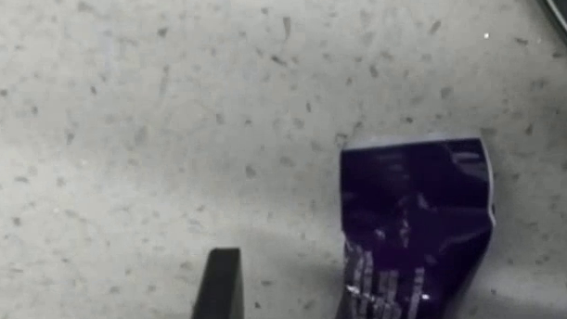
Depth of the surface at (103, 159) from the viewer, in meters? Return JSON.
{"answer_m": 0.187}
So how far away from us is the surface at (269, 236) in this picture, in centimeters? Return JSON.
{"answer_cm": 19.6}
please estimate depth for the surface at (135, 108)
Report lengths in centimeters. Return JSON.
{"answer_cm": 18.0}
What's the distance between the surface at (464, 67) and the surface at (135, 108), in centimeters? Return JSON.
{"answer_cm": 8.5}
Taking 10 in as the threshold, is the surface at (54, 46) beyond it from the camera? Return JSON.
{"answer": false}
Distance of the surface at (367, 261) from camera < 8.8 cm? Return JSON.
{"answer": false}
